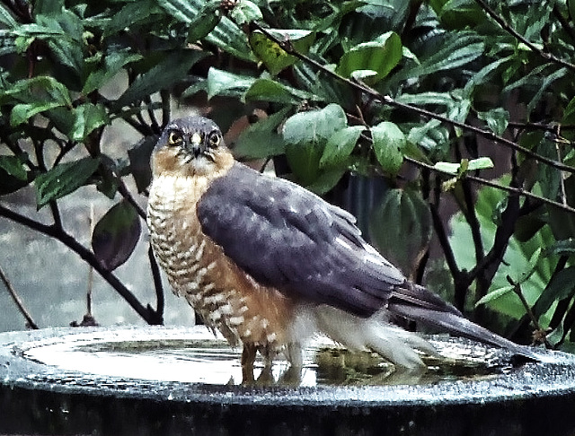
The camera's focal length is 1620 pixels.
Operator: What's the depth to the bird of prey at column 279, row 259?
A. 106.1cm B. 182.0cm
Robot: A.
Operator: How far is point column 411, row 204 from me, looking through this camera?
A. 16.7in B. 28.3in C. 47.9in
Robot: C.
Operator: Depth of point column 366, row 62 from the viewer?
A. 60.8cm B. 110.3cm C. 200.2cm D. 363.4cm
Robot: B.
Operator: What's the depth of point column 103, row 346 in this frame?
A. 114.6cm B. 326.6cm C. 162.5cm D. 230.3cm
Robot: A.
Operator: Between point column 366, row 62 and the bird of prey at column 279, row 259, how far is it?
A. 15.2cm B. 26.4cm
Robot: A.
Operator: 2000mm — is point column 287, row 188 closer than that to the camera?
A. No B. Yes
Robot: B.
